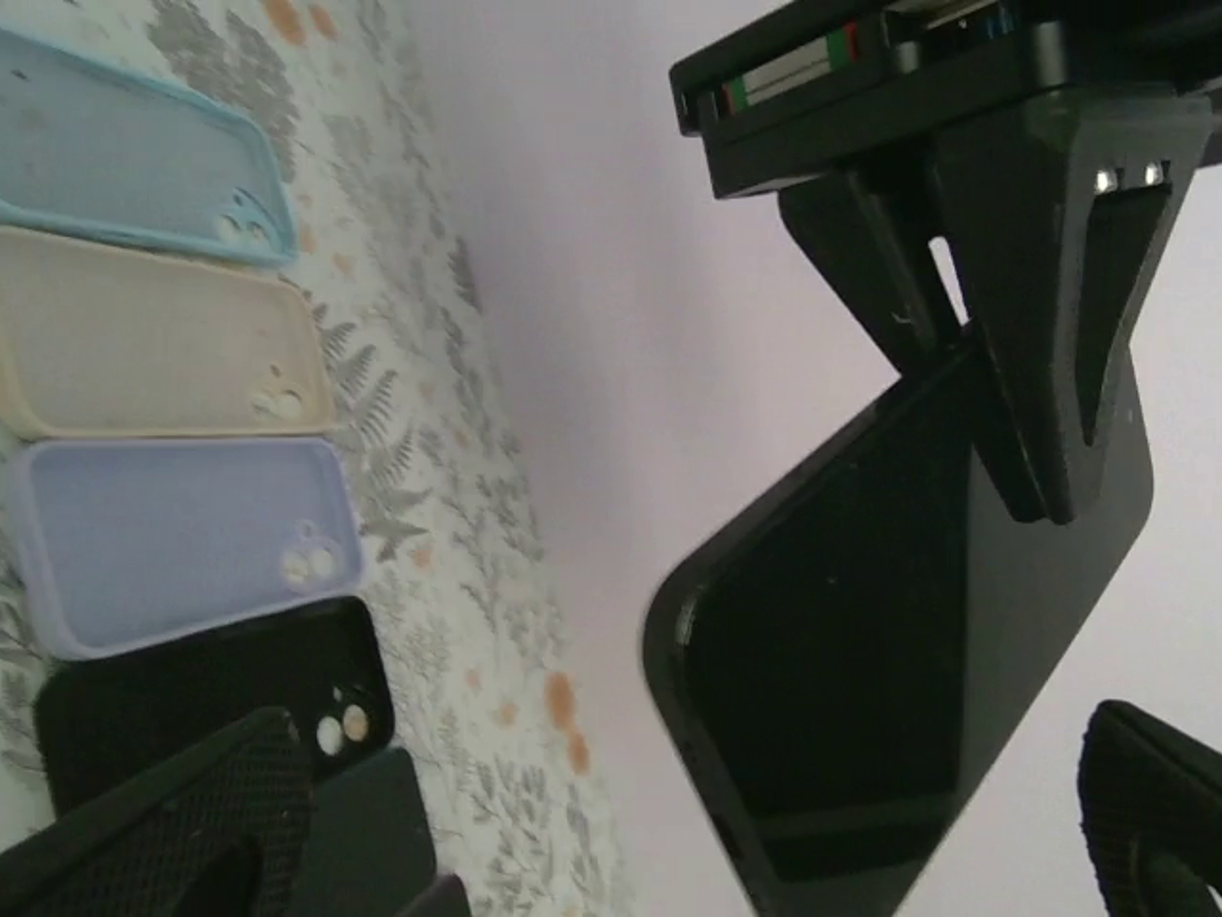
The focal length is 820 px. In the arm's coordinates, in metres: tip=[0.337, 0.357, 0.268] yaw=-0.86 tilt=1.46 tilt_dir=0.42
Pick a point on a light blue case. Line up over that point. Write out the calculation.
Light blue case: pixel (94, 153)
Spot straight below the gripper: (695, 759)
Error right in the picture ≈ -0.056 m
Error up in the picture ≈ 0.277 m
Picture right, in the arm's axes = (cos(yaw), sin(yaw)) = (cos(-0.86), sin(-0.86)) = (0.652, -0.758)
Picture up, in the arm's axes = (-sin(yaw), cos(yaw)) = (0.758, 0.652)
Move = error right × picture right + error up × picture up = -0.056 × (0.652, -0.758) + 0.277 × (0.758, 0.652) = (0.173, 0.223) m
Target = tip + move = (0.337, 0.357) + (0.173, 0.223) = (0.510, 0.580) m
Length of the move = √(0.173² + 0.223²) = 0.282 m
Lined up to begin with (within 0.02 m)? 0.282 ≥ 0.02, so no
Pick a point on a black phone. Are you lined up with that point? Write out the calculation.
Black phone: pixel (369, 849)
Spot straight below the gripper: (695, 759)
Error right in the picture ≈ 0.207 m (as if seen from straight overhead; perspective puts the point's pixel left of the landing spot)
Error up in the picture ≈ 0.101 m (as if seen from straight overhead; perspective puts the point's pixel below the landing spot)
Picture right, in the arm's axes = (cos(yaw), sin(yaw)) = (cos(-0.86), sin(-0.86)) = (0.652, -0.758)
Picture up, in the arm's axes = (-sin(yaw), cos(yaw)) = (0.758, 0.652)
Move = error right × picture right + error up × picture up = 0.207 × (0.652, -0.758) + 0.101 × (0.758, 0.652) = (0.212, -0.091) m
Target = tip + move = (0.337, 0.357) + (0.212, -0.091) = (0.549, 0.266) m
Length of the move = √(0.212² + (-0.091)²) = 0.231 m
Lined up (within 0.02 m)? 0.231 ≥ 0.02, so no
